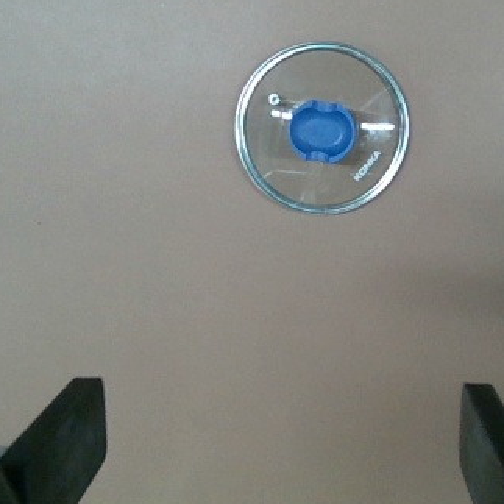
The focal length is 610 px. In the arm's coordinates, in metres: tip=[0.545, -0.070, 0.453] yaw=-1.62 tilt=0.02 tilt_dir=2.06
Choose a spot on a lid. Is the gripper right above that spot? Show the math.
Lid: at (322, 127)
Spot straight below the gripper: (319, 206)
Gap right in the image ≈ 0.005 m
Gap up in the image ≈ 0.079 m
Image right, in the arm's axes = (cos(yaw), sin(yaw)) = (cos(-1.62), sin(-1.62)) = (-0.049, -0.999)
Image up, in the arm's axes = (-sin(yaw), cos(yaw)) = (0.999, -0.049)
Move = gap right × image right + gap up × image up = 0.005 × (-0.049, -0.999) + 0.079 × (0.999, -0.049) = (0.079, -0.009) m
New position = tip + move = (0.545, -0.070) + (0.079, -0.009) = (0.624, -0.079) m
Distance to move = √(0.079² + (-0.009)²) = 0.080 m
Lined up (within 0.02 m)? 0.080 ≥ 0.02, so no
